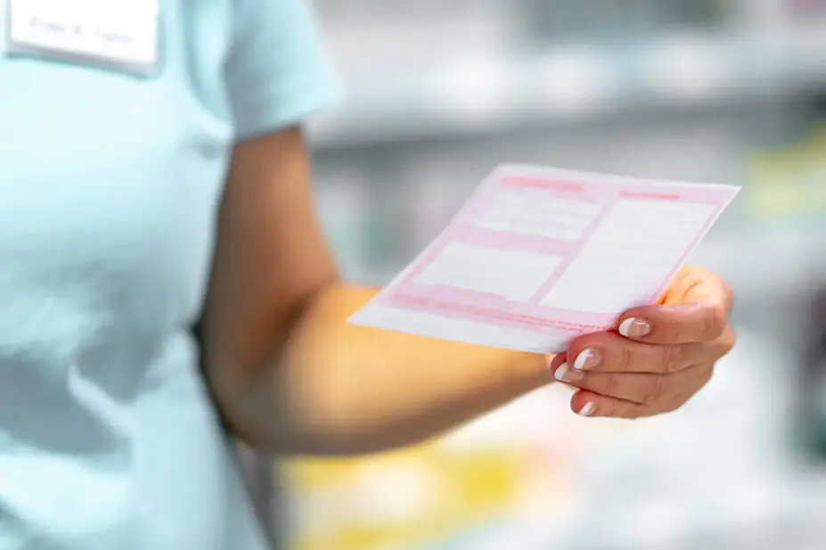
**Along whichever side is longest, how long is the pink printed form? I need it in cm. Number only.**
21.0

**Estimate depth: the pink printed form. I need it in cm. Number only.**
76.1

